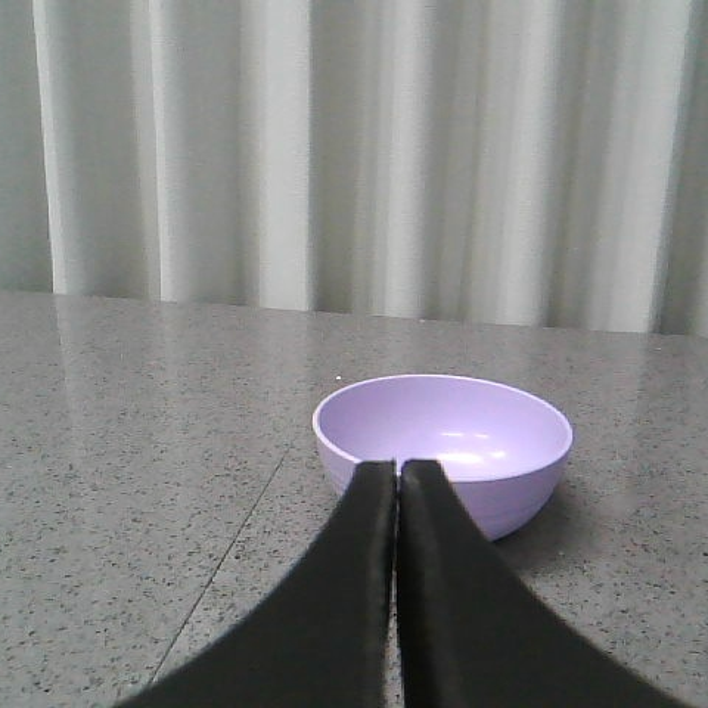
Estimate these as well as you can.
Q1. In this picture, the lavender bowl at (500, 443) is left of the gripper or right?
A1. Right

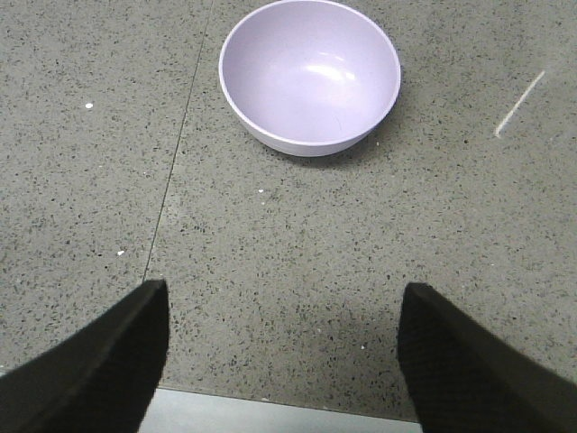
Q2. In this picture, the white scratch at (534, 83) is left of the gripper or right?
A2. Right

